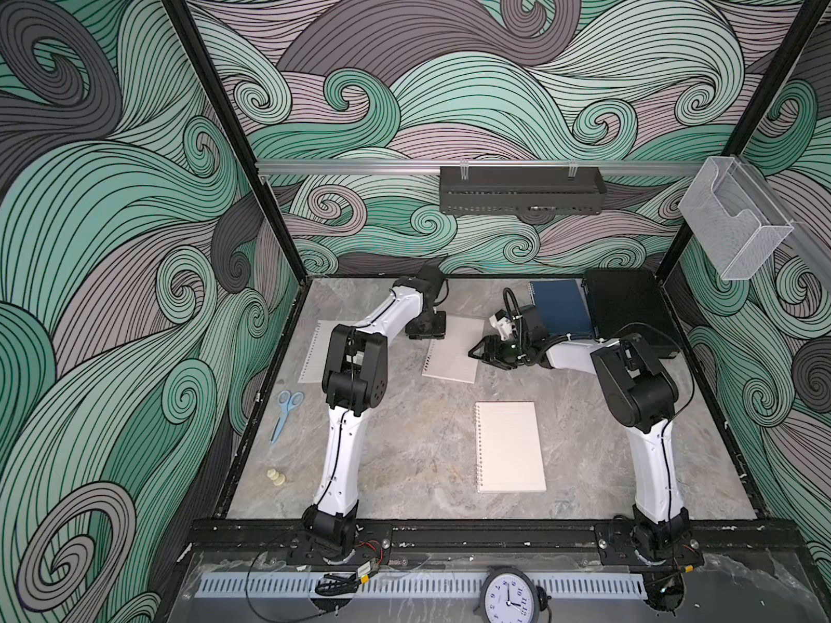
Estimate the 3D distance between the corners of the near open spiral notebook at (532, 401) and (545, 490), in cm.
20.2
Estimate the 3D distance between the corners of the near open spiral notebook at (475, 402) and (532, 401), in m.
0.143
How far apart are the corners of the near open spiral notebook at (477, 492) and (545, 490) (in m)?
0.148
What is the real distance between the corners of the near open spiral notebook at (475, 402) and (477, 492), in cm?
20.2
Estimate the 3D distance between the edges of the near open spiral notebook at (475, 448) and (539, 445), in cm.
15.0
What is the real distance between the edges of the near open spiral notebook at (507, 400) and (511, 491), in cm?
20.6
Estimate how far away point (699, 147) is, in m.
0.947
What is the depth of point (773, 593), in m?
0.698
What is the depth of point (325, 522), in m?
0.646
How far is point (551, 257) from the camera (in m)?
1.229
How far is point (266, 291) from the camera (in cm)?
106.9
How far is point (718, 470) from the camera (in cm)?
84.6
